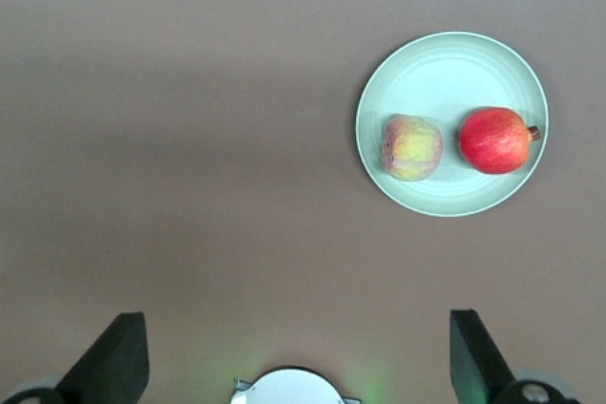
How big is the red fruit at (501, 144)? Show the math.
Physical size ~ 7.7 cm
Edges: (465, 120), (525, 160)
Size in the image = sqrt((525 - 465)**2 + (160 - 120)**2) = 72 px
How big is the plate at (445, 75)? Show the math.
Physical size ~ 22.5 cm
Edges: (355, 124), (548, 124)
Size in the image = 548 - 355 = 193 px
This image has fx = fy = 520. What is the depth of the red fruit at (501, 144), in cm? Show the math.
Distance = focal length * physical size / size in the image = 520 * 7.7 / 72 = 55.6 cm
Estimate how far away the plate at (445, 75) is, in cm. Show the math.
Distance = focal length * physical size / size in the image = 520 * 22.5 / 193 = 60.6 cm
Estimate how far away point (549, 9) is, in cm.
58.5
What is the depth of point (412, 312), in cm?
69.4
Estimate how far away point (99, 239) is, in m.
0.70
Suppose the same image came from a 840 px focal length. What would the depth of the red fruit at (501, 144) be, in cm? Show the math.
Distance = focal length * physical size / size in the image = 840 * 7.7 / 72 = 89.8 cm
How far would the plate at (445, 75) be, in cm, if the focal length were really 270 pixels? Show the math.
Distance = focal length * physical size / size in the image = 270 * 22.5 / 193 = 31.5 cm
